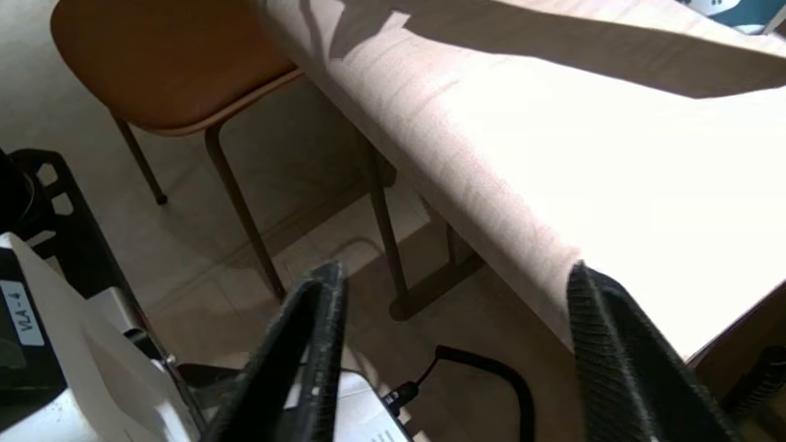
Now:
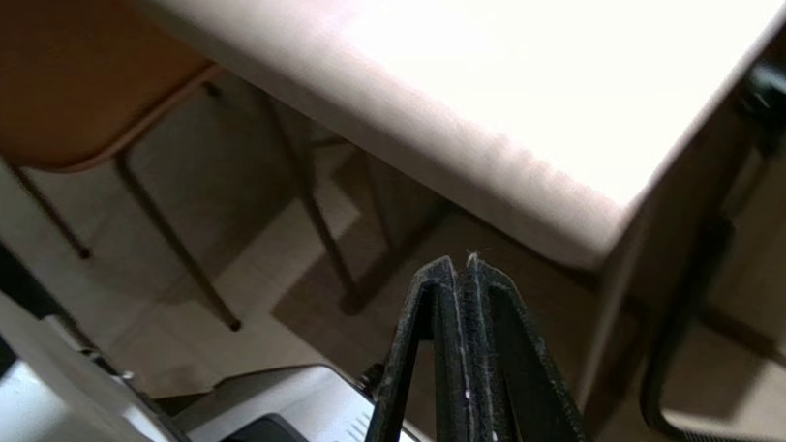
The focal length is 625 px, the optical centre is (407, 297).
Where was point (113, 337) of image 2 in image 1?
[169, 287]
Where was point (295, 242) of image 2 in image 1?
[360, 233]
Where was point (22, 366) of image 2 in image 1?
[67, 393]
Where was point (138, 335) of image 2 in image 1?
[194, 290]
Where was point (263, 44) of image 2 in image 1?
[364, 88]
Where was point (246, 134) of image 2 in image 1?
[337, 117]
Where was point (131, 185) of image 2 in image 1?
[216, 157]
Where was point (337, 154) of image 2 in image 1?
hidden
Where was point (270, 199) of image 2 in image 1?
[346, 187]
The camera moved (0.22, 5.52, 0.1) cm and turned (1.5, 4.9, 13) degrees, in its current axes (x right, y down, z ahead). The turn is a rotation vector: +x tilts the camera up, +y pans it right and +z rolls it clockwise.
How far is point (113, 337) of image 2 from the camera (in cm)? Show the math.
Match in image 1: (169, 287)
Lens distortion: small
Corrected for the turn = (169, 287) rotated by (-1.5, -4.9, -13) degrees = (112, 365)
Parallax in y = 365 - 337 = 28 px
Pixels from centre = 365 - 297 = 68 px
Depth = (focal length * move down - pixels from centre * move ahead) / parallax = (625 * 5.52 - 68 * 0.1) / 28 = (3450 - 6.8) / 28 = 3443.2 / 28 = 123.0 cm
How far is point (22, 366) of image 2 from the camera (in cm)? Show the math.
Match in image 1: (67, 393)
Lens distortion: small
Corrected for the turn = (67, 393) rotated by (-1.5, -4.9, -13) degrees = (27, 500)
Parallax in y = 500 - 366 = 134 px
Pixels from centre = 500 - 297 = 203 px
Depth = (focal length * move down - pixels from centre * move ahead) / parallax = (625 * 5.52 - 203 * 0.1) / 134 = (3450 - 20.3) / 134 = 3429.7 / 134 = 25.6 cm
